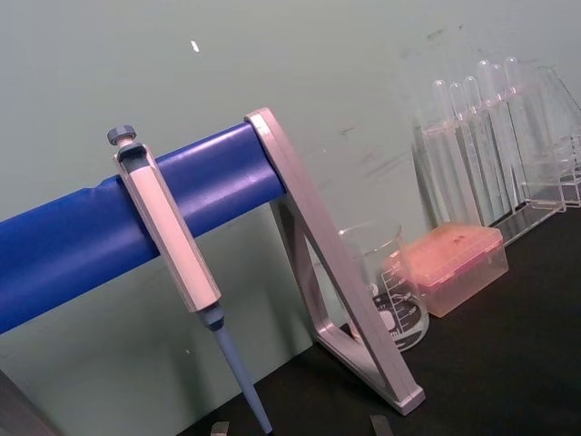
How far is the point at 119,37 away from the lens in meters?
0.408

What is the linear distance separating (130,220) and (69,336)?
0.244m

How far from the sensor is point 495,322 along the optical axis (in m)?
0.425

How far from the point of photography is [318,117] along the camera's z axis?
50.5cm

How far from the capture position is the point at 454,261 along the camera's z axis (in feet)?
1.564

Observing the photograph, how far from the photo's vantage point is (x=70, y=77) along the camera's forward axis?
1.289ft

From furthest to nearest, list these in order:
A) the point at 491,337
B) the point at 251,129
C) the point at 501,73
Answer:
the point at 501,73
the point at 491,337
the point at 251,129

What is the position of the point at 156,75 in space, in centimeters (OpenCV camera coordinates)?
(-16.2, -16.4, 42.6)

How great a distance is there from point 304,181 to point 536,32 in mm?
640

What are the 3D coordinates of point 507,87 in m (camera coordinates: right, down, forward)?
(0.368, -0.214, 0.606)

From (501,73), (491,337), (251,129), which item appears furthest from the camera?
(501,73)

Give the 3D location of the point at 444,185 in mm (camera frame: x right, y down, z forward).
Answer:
(250, -44, 586)

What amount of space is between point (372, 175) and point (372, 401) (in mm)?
308

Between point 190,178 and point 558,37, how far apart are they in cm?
77.8

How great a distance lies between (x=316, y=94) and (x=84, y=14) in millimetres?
291

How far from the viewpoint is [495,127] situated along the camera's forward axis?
59.8 cm

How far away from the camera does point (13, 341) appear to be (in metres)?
0.382

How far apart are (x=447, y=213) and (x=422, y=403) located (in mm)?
331

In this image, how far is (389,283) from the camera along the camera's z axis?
17.24 inches

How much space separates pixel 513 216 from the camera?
60.9 cm

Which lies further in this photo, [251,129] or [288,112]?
[288,112]

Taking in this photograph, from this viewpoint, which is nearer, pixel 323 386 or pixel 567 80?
pixel 323 386

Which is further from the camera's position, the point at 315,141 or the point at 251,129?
the point at 315,141
